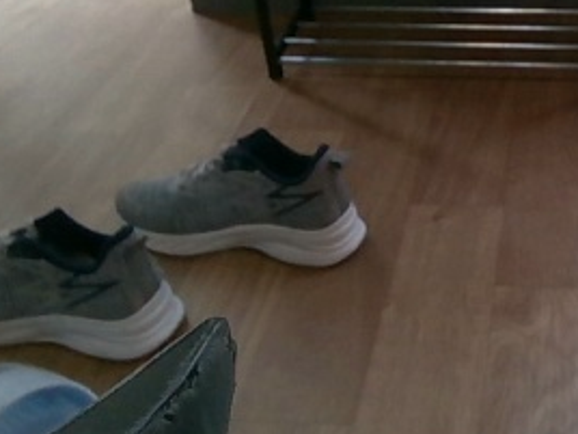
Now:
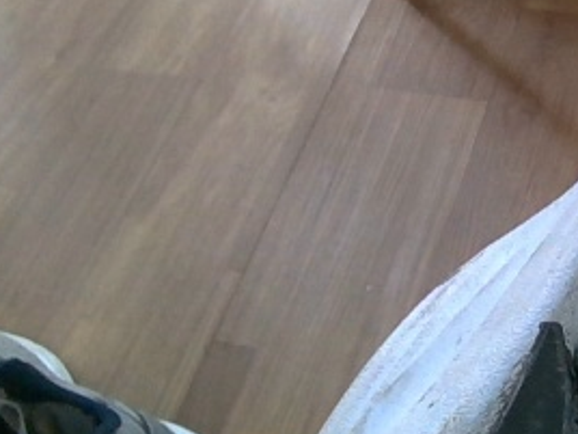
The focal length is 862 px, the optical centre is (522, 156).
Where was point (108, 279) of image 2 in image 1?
out of view
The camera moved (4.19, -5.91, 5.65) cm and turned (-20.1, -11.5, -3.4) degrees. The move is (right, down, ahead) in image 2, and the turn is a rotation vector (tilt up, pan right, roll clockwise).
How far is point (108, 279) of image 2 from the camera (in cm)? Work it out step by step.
Same point in image 1: out of view, so can't triangulate
Estimated depth ~ 68.6 cm
